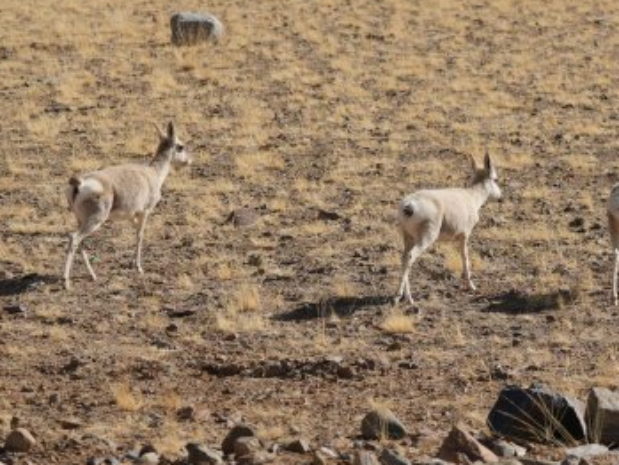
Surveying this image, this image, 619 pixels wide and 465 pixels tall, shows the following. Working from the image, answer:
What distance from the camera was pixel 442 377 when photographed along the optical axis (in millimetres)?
11582

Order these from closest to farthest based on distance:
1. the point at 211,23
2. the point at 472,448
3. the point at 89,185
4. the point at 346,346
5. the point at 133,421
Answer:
the point at 472,448
the point at 133,421
the point at 346,346
the point at 89,185
the point at 211,23

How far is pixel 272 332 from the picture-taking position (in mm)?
13106

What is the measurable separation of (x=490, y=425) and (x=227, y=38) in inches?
820

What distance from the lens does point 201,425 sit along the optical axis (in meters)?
10.5

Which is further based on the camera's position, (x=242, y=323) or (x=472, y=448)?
(x=242, y=323)

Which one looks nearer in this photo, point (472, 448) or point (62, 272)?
point (472, 448)

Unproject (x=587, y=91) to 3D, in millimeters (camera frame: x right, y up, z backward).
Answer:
(4500, 2279, -23966)

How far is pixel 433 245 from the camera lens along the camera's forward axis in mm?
16008

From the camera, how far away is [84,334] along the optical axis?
13.2m

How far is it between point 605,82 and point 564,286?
10924 millimetres

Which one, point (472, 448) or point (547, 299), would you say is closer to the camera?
point (472, 448)

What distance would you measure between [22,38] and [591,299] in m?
19.2

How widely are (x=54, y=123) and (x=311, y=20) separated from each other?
1019 centimetres

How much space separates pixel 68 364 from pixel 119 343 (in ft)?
2.66

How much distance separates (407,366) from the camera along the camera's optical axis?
1187cm

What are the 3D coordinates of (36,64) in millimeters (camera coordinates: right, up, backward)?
(-4967, 3064, -27741)

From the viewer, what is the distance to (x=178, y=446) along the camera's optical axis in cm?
980

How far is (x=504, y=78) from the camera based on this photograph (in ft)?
82.8

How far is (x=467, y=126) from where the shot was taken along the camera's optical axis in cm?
2147

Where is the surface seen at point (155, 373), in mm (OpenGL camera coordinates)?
(-1194, -1095, -11858)

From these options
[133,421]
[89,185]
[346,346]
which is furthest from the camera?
[89,185]

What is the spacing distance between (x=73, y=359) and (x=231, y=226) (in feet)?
16.2
